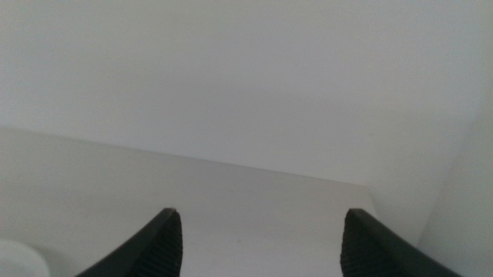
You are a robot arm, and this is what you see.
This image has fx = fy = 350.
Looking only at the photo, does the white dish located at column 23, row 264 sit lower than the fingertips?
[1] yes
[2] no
1
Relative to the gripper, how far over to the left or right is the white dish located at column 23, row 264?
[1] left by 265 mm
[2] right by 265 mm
1
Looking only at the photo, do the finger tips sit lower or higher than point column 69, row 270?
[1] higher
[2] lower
1
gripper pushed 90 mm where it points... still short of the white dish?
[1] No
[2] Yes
2
